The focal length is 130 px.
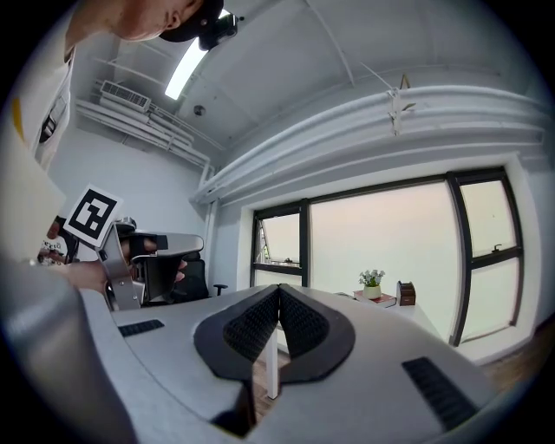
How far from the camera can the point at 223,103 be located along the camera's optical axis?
160.7cm

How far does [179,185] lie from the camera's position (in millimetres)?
2125

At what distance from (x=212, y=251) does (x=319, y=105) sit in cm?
283.1

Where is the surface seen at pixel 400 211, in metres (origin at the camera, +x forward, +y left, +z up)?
(1.013, -1.187, 0.098)

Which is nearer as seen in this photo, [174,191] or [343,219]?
[343,219]

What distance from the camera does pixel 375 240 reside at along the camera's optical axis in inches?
43.93

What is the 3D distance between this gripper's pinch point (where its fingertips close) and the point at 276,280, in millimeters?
1783

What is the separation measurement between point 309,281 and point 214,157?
9.720 ft

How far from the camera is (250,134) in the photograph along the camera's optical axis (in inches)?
80.10

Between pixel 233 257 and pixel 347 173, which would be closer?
pixel 347 173

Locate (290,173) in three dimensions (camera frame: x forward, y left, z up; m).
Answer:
(1.516, -0.143, 0.568)

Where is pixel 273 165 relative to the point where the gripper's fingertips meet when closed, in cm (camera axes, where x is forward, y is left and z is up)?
(118.2, 4.9, 63.1)

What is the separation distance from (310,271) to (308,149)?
1269mm

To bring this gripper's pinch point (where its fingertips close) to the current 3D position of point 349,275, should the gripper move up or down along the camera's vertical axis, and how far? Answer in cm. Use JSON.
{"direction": "down", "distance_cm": 50.8}

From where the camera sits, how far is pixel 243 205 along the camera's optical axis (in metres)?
1.956

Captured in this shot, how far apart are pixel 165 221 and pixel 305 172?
7.927 feet

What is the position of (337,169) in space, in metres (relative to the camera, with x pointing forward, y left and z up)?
(1.175, -0.576, 0.507)

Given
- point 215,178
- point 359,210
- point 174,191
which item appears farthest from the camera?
point 174,191

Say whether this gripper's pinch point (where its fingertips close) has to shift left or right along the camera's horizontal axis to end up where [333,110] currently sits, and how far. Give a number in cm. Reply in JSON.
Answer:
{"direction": "right", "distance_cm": 37.7}

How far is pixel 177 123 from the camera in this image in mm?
1704

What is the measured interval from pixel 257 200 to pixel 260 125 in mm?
1300

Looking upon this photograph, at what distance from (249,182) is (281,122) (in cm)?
104.7

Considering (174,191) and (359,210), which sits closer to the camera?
(359,210)

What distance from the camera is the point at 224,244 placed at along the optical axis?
2.073m

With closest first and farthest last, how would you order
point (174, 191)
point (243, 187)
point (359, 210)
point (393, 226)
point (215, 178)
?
point (393, 226) < point (359, 210) < point (215, 178) < point (243, 187) < point (174, 191)

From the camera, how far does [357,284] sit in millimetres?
1131

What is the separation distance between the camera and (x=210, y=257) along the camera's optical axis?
2.216 meters
